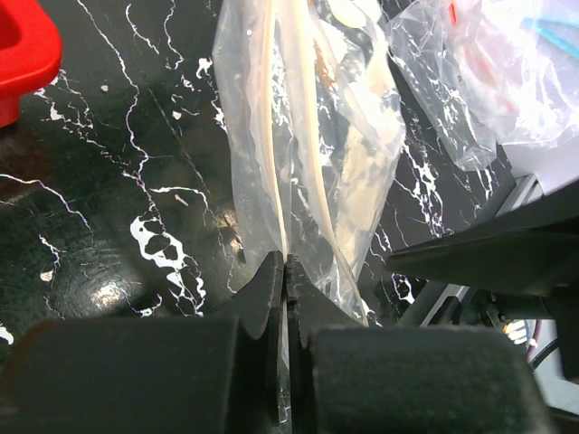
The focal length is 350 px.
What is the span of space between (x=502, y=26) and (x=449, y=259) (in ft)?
1.565

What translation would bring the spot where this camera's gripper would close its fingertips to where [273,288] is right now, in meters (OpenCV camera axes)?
(-0.003, 0.001, -0.043)

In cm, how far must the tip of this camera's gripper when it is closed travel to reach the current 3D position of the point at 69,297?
13.3

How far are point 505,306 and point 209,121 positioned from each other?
0.395 m

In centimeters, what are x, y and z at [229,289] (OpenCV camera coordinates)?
(-4.4, 5.0, 25.2)

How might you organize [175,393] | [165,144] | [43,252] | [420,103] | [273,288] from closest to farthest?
1. [175,393]
2. [273,288]
3. [43,252]
4. [165,144]
5. [420,103]

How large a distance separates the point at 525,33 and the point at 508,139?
0.499 ft

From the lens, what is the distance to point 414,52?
478 mm

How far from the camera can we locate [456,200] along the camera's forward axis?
460mm

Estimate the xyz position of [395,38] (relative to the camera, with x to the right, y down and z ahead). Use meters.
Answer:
(0.135, -0.234, 0.450)

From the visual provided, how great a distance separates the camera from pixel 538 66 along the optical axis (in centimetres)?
47.5

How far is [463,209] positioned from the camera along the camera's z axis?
465 millimetres

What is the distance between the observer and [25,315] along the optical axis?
0.183 metres

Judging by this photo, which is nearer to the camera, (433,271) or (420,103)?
(433,271)

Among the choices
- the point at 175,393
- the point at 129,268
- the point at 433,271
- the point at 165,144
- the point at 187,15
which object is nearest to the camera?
the point at 175,393

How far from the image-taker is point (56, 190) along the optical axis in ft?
0.668

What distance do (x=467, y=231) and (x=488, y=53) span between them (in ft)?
1.526

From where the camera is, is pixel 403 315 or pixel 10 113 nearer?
pixel 10 113

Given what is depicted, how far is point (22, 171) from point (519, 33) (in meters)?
0.592

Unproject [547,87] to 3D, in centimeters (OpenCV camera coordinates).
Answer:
(35.4, -18.4, 48.1)

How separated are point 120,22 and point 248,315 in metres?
0.259

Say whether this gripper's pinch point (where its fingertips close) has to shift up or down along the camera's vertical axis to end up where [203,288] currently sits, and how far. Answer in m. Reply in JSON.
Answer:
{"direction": "down", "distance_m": 0.028}

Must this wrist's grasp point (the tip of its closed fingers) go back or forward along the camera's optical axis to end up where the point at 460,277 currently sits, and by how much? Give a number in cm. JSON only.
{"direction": "forward", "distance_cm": 2.0}

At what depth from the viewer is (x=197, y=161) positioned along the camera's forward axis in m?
0.260

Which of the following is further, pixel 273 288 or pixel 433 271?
pixel 433 271

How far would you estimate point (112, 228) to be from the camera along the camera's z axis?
0.710 ft

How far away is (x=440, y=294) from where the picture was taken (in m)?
0.403
